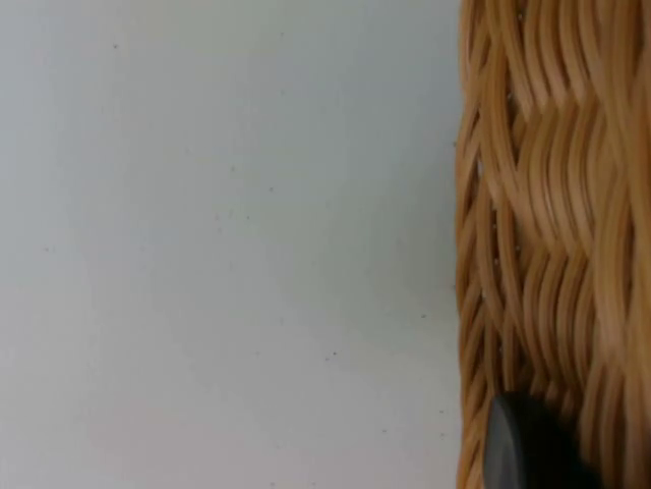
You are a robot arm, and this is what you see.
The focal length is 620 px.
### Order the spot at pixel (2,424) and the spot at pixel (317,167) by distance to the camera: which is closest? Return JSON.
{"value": "spot at pixel (2,424)"}

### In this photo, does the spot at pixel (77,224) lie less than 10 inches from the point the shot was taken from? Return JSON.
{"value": true}

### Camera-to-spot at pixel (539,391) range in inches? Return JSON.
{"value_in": 4.4}

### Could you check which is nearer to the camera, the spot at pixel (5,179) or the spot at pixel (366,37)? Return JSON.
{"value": "spot at pixel (5,179)"}

